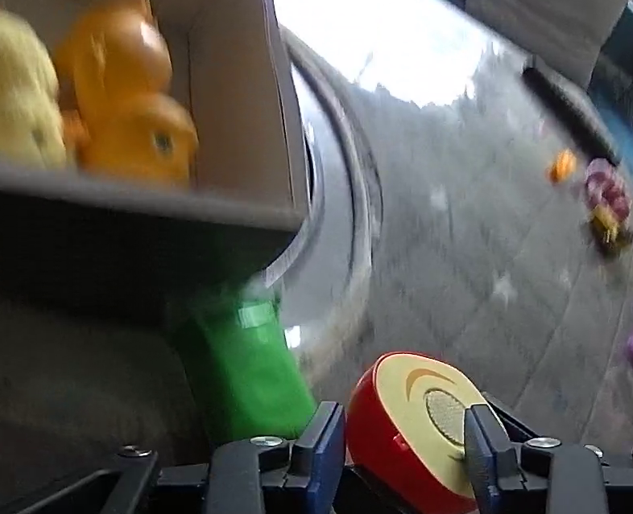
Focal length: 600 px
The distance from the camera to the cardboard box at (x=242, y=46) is 26.9 cm.
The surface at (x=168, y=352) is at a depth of 22.3 cm.
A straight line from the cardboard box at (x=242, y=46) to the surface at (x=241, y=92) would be 2.7 cm long.
